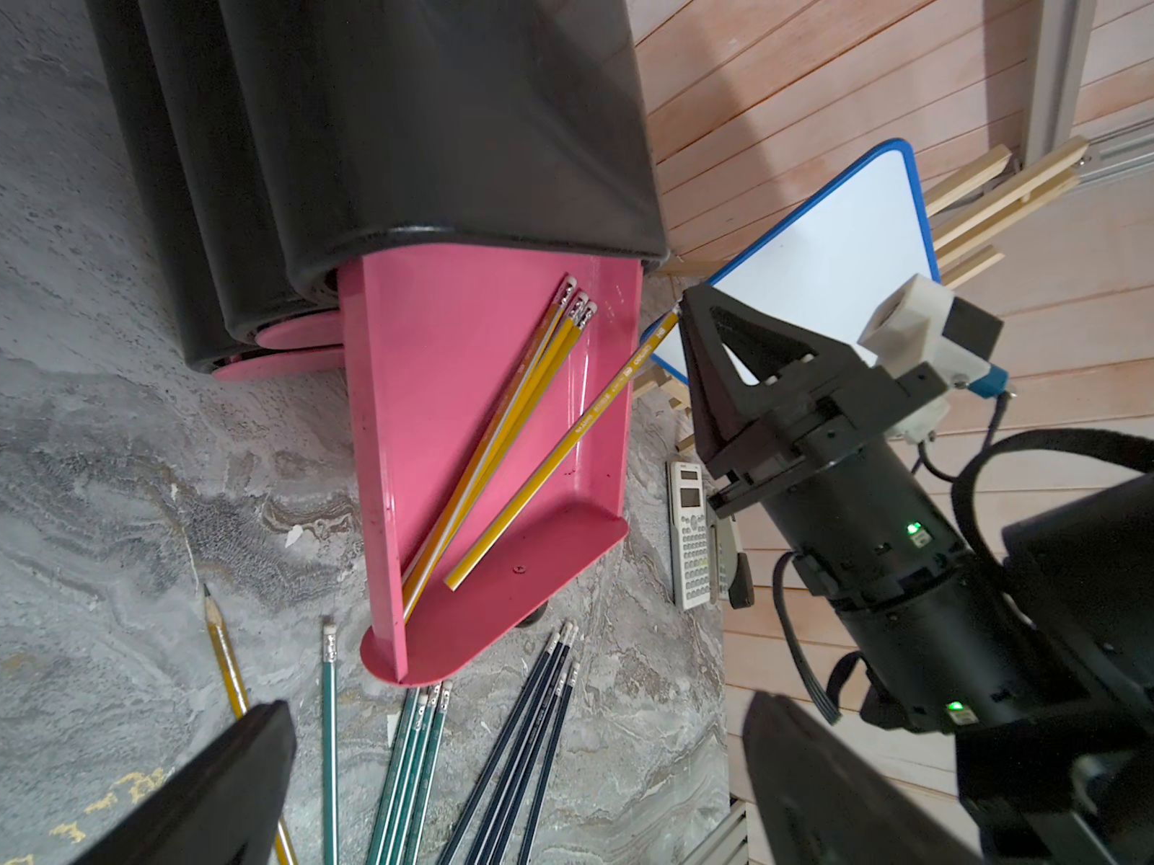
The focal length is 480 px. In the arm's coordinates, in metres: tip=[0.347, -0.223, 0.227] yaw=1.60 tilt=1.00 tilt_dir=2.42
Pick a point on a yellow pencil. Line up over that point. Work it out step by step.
Yellow pencil: pixel (596, 409)
Going straight down, the gripper lands at: (204, 616)
Offset right in the picture ~ 0.126 m
Offset up in the picture ~ 0.093 m
Picture right, in the arm's axes = (cos(yaw), sin(yaw)) = (cos(1.60), sin(1.60)) = (-0.029, 1.000)
Picture up, in the arm's axes = (-sin(yaw), cos(yaw)) = (-1.000, -0.029)
Move = offset right * picture right + offset up * picture up = 0.126 * (-0.029, 1.000) + 0.093 * (-1.000, -0.029) = (-0.097, 0.123) m
New position = tip + move = (0.347, -0.223) + (-0.097, 0.123) = (0.250, -0.100) m
Length of the move = sqrt((-0.097)**2 + 0.123**2) = 0.157 m
Lined up before the move (within 0.02 m)? 0.157 >= 0.02, so no
